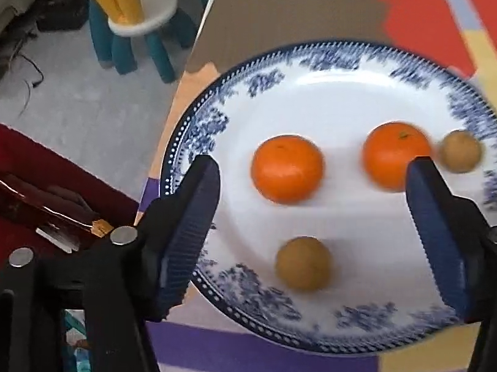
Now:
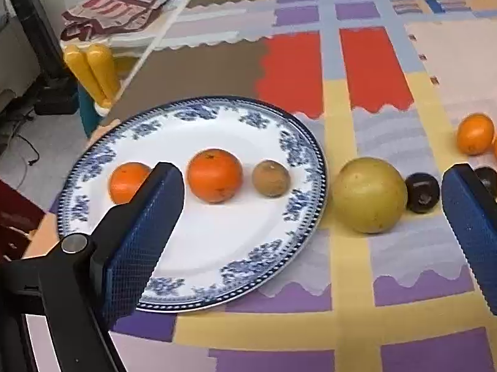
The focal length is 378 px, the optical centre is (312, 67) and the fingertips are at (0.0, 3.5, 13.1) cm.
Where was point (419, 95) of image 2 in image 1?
out of view
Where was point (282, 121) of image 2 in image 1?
[445, 81]
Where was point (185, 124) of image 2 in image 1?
[317, 76]
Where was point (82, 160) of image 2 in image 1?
[182, 130]
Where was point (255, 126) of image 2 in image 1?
[413, 85]
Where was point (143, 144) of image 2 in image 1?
[265, 104]
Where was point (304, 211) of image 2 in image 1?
out of view
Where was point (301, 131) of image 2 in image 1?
[472, 96]
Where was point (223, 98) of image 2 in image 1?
[358, 43]
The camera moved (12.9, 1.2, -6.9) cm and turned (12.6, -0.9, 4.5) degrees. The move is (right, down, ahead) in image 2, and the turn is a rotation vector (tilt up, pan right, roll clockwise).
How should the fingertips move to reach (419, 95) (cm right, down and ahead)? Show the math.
Match in image 1: out of view, so can't triangulate
Depth by eye ~ 35.5 cm
Right of the camera ~ 10.4 cm
Down from the camera ~ 2.7 cm
Offset = (right, down, depth) - fingertips = (10.4, 2.7, 35.5) - (0.0, 3.5, 13.1) = (10.4, -0.8, 22.4) cm
Between the fingers? no
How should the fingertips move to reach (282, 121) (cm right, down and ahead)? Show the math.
Match in image 1: (445, 81)
Lens distortion: small
With the camera's turn undone = (445, 81) rotated by (-12.6, 0.9, -4.5) degrees = (460, 155)
Disparity in x = 460 - 282 = 178 px
Pixels from centre = 460 - 312 = 148 px
Depth = (focal length * move right - pixels from centre * move ahead) / disparity = (378 * 12.9 - 148 * (-6.9)) / 178 = (4876.2 - (-1021.2)) / 178 = 5897.4 / 178 = 33.1 cm
Right of the camera = (x - centre x) * depth / focal length = (282 - 312) * 33.1 / 378 = -2.6 cm
Down from the camera = (y - centre y) * depth / focal length = (121 - 67) * 33.1 / 378 = 4.7 cm
Offset = (right, down, depth) - fingertips = (-2.6, 4.7, 33.1) - (0.0, 3.5, 13.1) = (-2.6, 1.2, 20.0) cm
Between the fingers? no
